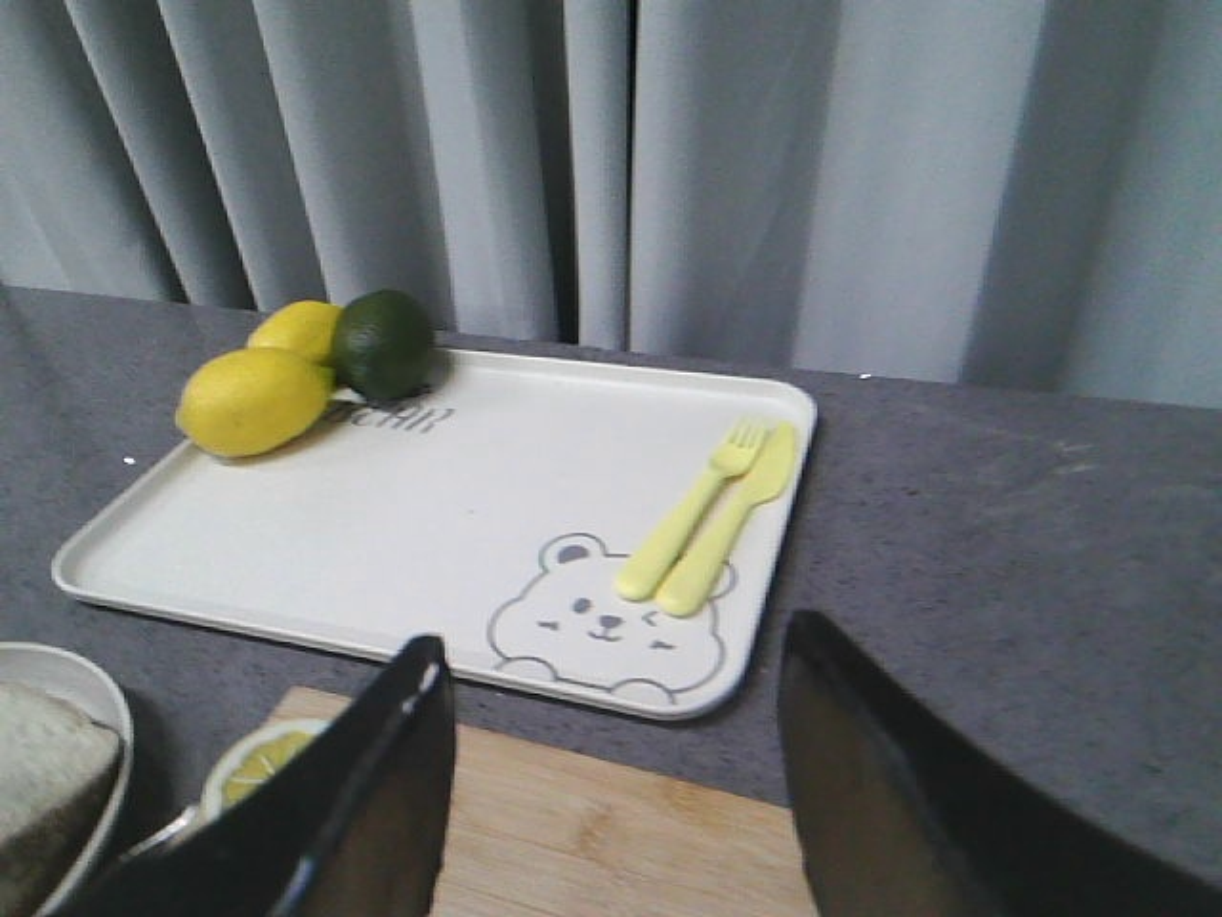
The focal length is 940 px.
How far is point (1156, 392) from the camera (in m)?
0.590
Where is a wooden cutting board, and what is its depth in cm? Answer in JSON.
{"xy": [558, 831], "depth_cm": 34.9}
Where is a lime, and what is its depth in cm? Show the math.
Location: (384, 339)
Opposite edges: (382, 291), (382, 400)
Size in pixels = 400 − 291 = 109 px
Actual size ≈ 7.1 cm
Distance = focal length × actual size ÷ size in pixels = 940 × 7.1 ÷ 109 = 61.2 cm
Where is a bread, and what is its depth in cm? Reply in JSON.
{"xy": [58, 755], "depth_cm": 35.5}
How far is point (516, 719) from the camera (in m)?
0.409
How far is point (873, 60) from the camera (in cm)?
54.3
